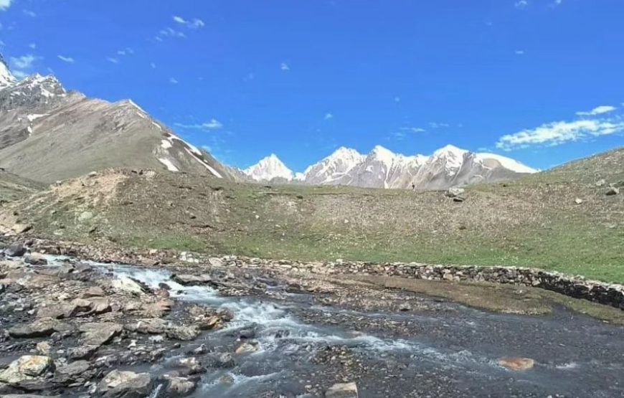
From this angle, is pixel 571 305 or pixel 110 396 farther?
pixel 571 305

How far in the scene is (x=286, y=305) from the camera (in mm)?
29125

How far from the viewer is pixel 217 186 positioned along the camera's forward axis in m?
61.0

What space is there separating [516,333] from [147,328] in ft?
60.5

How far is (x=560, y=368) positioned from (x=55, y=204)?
53.9m

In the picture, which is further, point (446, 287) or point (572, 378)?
point (446, 287)

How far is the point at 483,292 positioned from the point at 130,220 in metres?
37.0

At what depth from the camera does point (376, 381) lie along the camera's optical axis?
17.0m

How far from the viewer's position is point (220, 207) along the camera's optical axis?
5666 cm

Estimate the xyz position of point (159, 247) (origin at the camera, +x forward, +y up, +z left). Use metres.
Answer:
(46.56, -4.83, 15.32)

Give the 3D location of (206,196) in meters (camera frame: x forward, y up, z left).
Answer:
(58.31, 0.36, 13.32)

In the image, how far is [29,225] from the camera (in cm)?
5116

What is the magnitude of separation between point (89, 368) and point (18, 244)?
3038cm

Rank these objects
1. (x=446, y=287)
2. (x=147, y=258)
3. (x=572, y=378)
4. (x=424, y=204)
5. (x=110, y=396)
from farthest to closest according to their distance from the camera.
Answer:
(x=424, y=204) → (x=147, y=258) → (x=446, y=287) → (x=572, y=378) → (x=110, y=396)

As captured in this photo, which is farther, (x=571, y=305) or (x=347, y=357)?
(x=571, y=305)

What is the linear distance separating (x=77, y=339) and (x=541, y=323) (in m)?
23.7

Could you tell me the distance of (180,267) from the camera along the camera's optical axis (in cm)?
4000

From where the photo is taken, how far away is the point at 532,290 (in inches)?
1347

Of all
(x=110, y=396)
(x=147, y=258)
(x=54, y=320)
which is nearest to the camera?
(x=110, y=396)

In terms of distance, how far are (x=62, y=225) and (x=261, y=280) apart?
87.4ft

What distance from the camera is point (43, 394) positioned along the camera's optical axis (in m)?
14.6

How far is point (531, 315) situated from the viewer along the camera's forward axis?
2781cm

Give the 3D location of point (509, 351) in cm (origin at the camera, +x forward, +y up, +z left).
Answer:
(2088, -688, -890)
